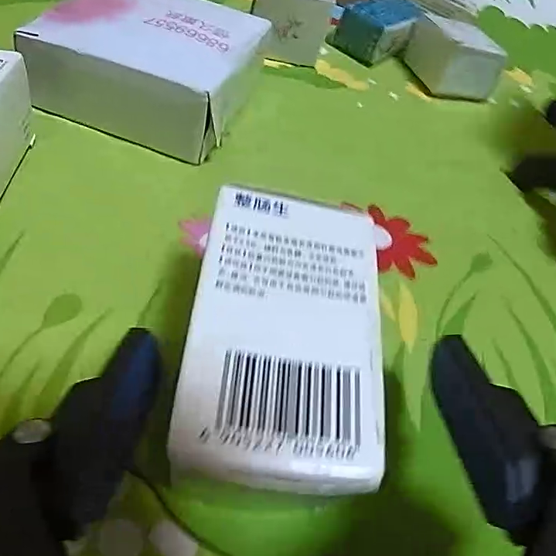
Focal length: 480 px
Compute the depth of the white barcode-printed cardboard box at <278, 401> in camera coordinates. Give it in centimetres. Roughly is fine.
8

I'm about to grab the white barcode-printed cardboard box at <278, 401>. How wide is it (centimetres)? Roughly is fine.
4

